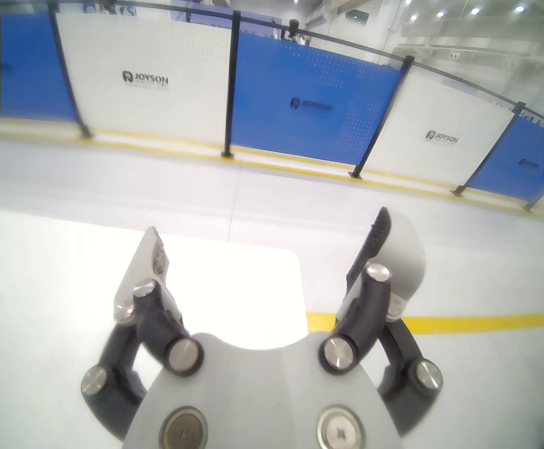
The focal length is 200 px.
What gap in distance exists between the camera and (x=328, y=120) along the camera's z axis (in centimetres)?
195.9

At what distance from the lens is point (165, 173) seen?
5.639ft

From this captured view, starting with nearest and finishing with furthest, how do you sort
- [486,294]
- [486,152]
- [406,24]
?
[486,294] → [406,24] → [486,152]

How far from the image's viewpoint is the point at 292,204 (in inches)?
66.26

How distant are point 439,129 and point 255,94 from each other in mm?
1922

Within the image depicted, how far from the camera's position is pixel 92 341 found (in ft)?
0.971

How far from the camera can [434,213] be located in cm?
195.1

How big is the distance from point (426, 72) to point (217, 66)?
1.837 meters

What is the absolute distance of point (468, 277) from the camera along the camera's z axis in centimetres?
137.9

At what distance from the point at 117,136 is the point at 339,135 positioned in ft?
7.427

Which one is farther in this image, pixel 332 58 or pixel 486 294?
pixel 332 58

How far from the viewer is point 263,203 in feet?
5.352

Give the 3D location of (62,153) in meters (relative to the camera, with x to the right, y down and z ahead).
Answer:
(-1.800, -0.554, 1.701)

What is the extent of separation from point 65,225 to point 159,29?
1.873 m

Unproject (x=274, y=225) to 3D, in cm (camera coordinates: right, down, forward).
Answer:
(5.3, 6.2, 147.9)

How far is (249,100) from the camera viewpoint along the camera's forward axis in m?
1.848

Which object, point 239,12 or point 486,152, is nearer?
point 239,12

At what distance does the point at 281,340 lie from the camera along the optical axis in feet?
1.129

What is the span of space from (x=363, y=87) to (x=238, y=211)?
1.570 metres

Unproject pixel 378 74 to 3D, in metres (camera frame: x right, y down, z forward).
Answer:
(0.977, -1.238, 1.704)

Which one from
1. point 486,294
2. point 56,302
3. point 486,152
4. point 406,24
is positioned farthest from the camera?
point 486,152

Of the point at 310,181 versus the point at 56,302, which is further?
the point at 310,181

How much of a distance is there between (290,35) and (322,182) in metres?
1.251
